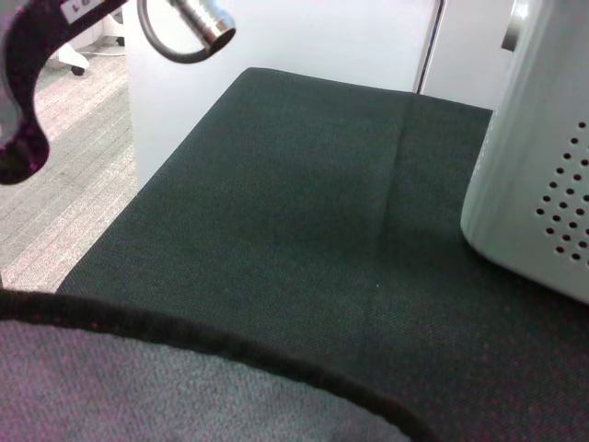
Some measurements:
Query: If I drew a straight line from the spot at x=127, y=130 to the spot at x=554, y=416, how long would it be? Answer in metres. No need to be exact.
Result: Estimated: 1.81 metres.
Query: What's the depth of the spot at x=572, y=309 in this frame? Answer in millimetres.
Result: 375 millimetres from the camera.
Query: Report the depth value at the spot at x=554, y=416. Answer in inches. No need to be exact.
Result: It's 12 inches away.
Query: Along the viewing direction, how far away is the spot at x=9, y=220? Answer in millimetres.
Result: It's roughly 1471 millimetres from the lens.
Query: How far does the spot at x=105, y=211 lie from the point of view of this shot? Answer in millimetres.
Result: It's roughly 1543 millimetres from the lens.
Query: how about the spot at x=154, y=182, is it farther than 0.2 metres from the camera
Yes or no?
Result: Yes.
